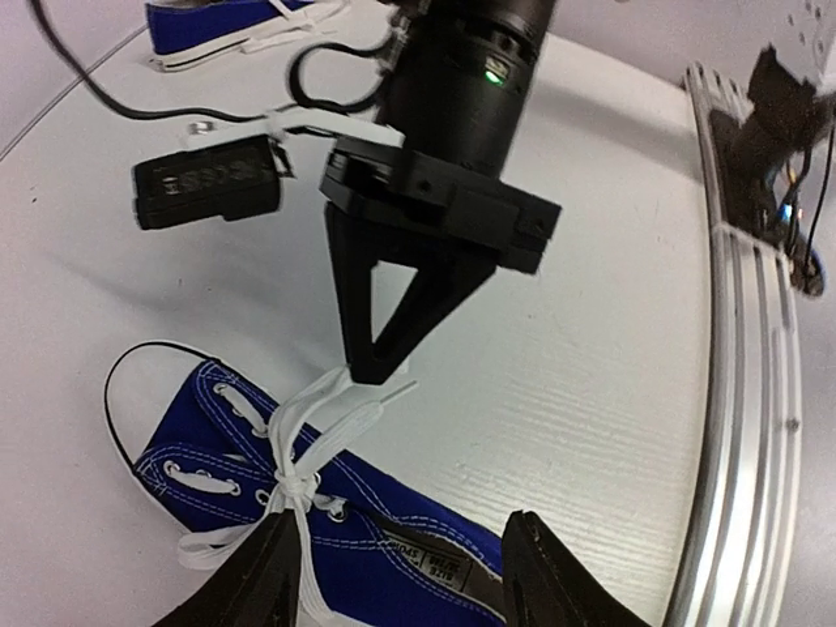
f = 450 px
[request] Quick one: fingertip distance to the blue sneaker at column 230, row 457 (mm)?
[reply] I estimate 126 millimetres.
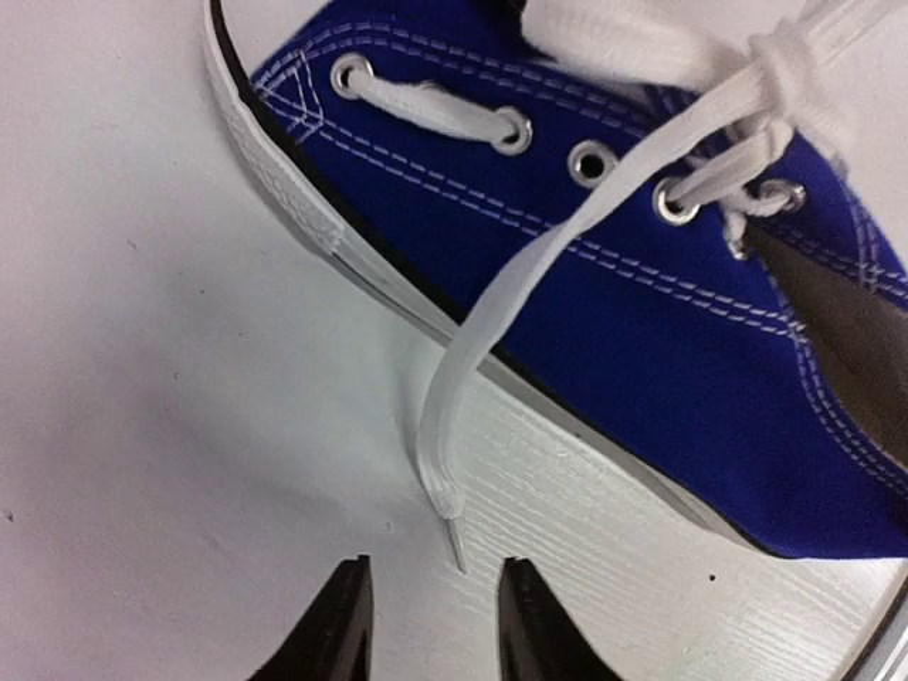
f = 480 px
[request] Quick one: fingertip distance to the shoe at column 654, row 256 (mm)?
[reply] I estimate 79 millimetres.
